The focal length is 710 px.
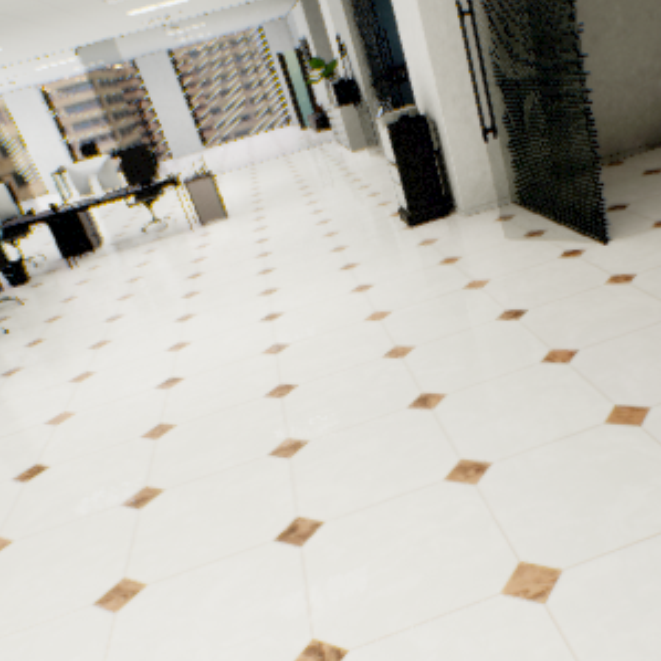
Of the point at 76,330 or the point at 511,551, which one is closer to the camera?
the point at 511,551

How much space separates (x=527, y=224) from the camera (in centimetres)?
608

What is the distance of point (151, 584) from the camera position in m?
2.92

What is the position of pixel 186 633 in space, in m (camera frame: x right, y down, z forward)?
(-0.50, 1.10, 2.57)

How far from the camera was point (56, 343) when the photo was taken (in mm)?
6934

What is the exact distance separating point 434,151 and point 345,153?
7.18 m

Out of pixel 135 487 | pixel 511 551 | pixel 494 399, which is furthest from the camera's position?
pixel 135 487

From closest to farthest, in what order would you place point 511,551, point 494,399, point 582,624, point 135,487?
point 582,624 < point 511,551 < point 494,399 < point 135,487

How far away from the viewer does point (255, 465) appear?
3.58m

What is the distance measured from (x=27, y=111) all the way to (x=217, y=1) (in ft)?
40.0

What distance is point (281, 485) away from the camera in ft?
10.9

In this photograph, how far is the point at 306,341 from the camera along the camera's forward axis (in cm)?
501

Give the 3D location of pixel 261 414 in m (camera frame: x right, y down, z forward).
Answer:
(-0.36, 0.50, 4.12)

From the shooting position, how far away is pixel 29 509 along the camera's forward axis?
391 cm

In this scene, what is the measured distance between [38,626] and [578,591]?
2118 mm

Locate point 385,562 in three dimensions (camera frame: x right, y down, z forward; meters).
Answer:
(0.21, 0.87, 2.56)

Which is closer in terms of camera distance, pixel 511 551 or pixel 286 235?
pixel 511 551

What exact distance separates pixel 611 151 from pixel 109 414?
5.59m

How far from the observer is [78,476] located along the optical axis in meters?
4.11

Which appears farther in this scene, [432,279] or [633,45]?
[633,45]

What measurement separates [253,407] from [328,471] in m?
1.06

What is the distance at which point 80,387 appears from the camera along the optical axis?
18.2ft

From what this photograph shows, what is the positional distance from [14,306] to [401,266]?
5.32 metres
